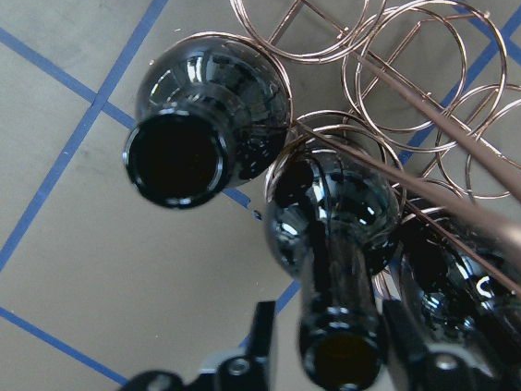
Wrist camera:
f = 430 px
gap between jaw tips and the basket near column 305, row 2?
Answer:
0.258 m
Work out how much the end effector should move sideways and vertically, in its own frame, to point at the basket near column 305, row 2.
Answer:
0.007 m to the left / 0.173 m up
